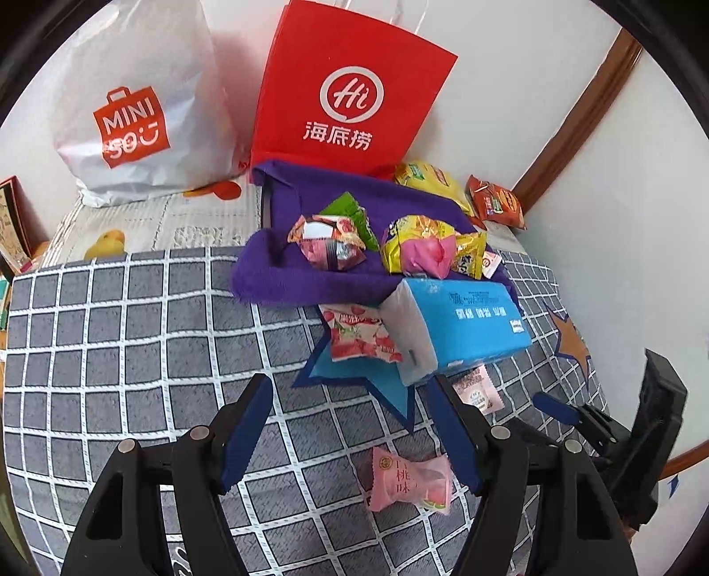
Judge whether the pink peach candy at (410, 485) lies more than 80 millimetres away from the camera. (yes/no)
yes
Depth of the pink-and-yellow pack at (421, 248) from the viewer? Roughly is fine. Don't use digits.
two hundred sixty-five millimetres
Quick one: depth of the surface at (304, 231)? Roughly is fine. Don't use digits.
two hundred thirty-seven millimetres
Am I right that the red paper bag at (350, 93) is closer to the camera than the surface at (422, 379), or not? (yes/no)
no
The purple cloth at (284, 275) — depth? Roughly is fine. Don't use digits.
two hundred twenty millimetres
